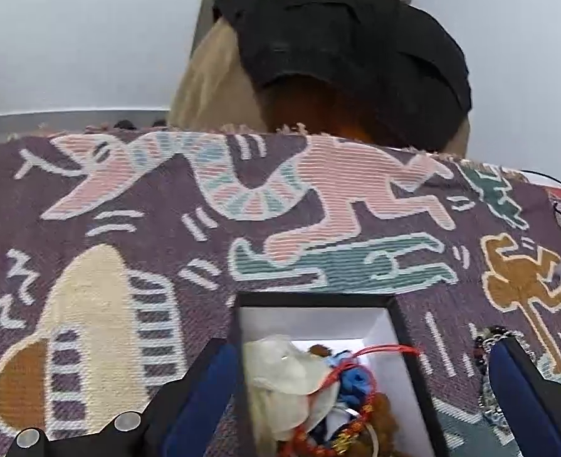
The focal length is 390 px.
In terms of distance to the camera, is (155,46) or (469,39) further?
(155,46)

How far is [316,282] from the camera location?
1.031ft

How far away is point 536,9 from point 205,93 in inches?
42.26

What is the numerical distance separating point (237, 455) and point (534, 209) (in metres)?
0.527

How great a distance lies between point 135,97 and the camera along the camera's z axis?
157.8cm

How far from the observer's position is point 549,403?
6.3 cm

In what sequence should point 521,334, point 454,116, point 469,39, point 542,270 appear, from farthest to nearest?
point 469,39, point 454,116, point 542,270, point 521,334

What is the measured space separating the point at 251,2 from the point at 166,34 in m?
1.086

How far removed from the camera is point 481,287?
13.87 inches

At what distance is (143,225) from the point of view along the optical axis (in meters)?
0.315

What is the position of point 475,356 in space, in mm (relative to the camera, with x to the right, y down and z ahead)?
(164, 111, 288)

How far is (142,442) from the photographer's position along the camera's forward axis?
73 mm

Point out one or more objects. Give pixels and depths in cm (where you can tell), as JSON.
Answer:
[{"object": "thin red cord", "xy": [387, 348]}, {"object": "red-orange beaded bracelet", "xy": [321, 452]}, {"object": "crumpled cream pouch", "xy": [282, 370], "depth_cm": 21.3}]

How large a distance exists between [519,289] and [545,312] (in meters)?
0.041

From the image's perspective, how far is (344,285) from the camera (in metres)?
0.318

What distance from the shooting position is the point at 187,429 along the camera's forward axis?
3.22 inches

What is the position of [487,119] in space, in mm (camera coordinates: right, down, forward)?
(682, -377, 1126)

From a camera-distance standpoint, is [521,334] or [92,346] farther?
[521,334]
